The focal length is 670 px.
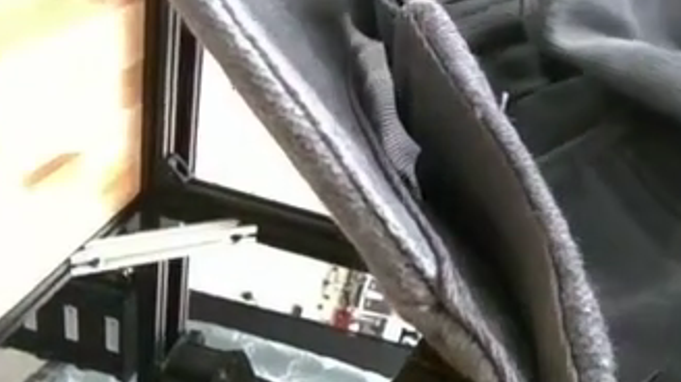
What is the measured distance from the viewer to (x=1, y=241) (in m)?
0.51

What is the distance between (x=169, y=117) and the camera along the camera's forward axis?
0.68 meters

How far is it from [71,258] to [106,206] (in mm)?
57

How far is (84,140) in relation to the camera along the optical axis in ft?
1.90

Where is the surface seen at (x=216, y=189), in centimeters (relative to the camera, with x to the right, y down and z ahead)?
(-11.7, -0.1, 69.9)

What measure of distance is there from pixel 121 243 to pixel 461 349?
60.7 cm

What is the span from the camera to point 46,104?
0.52 metres

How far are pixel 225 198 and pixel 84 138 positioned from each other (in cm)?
15.2

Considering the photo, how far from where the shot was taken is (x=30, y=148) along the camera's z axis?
0.51 m

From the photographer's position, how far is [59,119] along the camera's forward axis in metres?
0.54

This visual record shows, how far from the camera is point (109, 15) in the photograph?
561mm

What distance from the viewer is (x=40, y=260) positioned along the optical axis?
56.3 cm

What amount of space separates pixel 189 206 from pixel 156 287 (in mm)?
138

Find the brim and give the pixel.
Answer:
(347,165)

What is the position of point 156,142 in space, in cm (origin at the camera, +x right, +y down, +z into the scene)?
(-17.0, -4.6, 68.8)
